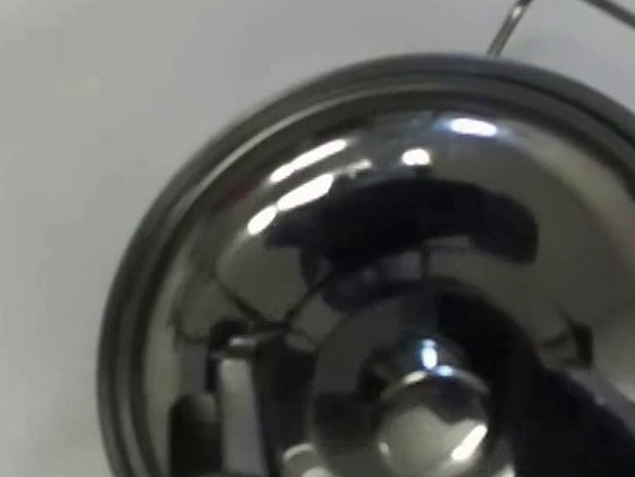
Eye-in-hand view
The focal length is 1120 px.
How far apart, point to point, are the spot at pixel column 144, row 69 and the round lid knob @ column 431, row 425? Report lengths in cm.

8.6

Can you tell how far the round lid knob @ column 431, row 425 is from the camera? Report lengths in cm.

17.0

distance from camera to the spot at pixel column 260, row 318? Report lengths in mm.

175

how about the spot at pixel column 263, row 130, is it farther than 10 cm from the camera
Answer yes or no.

Yes.

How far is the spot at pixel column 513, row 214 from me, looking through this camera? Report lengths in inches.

6.8

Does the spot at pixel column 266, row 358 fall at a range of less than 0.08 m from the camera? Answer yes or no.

No.

